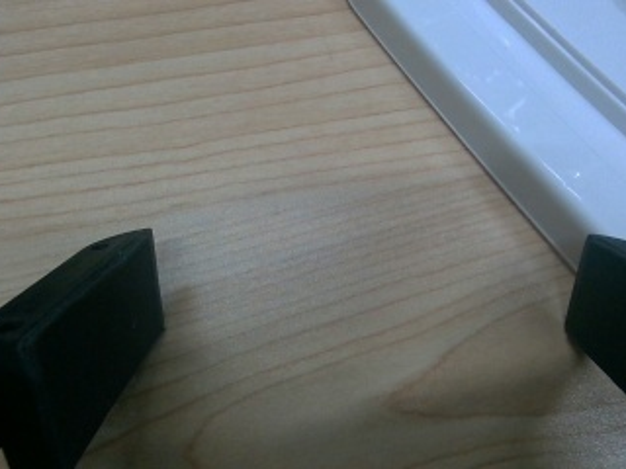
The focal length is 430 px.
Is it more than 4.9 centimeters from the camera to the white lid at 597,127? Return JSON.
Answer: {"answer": true}
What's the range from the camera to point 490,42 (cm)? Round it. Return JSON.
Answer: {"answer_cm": 13}
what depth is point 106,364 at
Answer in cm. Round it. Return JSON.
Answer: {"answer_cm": 7}
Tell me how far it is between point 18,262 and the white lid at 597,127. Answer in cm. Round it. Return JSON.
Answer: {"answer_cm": 16}
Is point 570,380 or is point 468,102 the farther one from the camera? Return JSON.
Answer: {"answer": "point 468,102"}
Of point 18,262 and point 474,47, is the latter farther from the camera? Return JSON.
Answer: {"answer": true}
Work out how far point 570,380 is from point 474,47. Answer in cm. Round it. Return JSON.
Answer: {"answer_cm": 10}
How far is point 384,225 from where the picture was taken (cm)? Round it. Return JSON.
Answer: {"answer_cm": 11}
